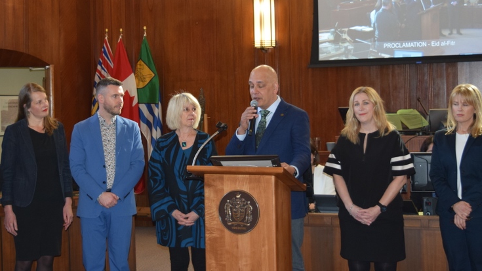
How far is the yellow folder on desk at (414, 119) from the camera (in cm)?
679.3
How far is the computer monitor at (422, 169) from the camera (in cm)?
426.6
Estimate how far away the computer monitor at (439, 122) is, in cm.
675.4
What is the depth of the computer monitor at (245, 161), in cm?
306.8
